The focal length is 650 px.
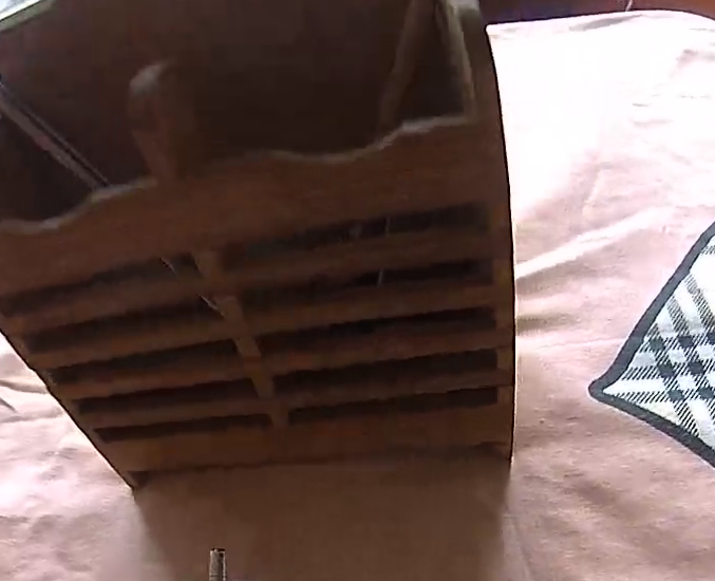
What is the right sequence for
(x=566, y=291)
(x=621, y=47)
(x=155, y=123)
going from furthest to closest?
1. (x=621, y=47)
2. (x=566, y=291)
3. (x=155, y=123)

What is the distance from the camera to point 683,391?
0.210 m

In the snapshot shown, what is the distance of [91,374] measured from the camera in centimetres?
18.5

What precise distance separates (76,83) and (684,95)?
0.347 metres

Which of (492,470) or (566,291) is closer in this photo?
(492,470)

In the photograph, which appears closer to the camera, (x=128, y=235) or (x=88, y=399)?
(x=128, y=235)

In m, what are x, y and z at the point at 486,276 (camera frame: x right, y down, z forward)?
(0.032, -0.004, 0.161)

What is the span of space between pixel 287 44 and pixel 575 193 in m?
0.179

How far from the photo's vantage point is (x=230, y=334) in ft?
0.566

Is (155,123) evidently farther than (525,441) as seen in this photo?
No

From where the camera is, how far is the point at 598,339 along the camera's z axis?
0.771 ft

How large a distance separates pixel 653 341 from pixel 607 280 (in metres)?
0.036

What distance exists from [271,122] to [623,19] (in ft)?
1.366

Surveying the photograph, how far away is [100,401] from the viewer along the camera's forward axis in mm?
193

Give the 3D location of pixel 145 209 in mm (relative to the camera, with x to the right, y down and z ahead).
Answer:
(-48, -20, 146)

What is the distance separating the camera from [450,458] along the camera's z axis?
207 mm

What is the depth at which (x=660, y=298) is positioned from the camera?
243 mm

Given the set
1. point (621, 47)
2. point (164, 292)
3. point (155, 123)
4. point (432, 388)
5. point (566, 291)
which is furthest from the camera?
point (621, 47)

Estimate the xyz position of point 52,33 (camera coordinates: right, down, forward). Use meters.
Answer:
(-0.087, -0.084, 0.174)

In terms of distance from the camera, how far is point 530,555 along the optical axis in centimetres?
17.6

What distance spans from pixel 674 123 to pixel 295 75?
26.1 cm

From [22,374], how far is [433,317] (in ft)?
0.695

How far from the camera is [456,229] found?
5.97 inches
